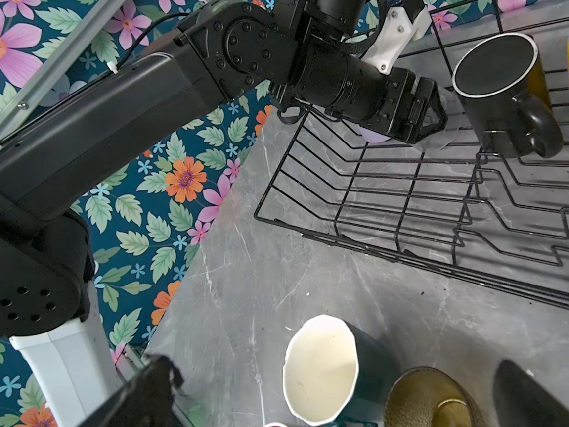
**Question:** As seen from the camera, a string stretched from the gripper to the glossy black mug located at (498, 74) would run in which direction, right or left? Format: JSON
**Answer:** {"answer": "right"}

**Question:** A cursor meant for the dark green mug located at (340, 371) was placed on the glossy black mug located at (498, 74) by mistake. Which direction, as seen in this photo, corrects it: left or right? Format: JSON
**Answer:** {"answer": "left"}

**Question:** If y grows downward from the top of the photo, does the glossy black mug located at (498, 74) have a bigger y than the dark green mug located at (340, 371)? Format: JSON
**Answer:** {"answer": "no"}

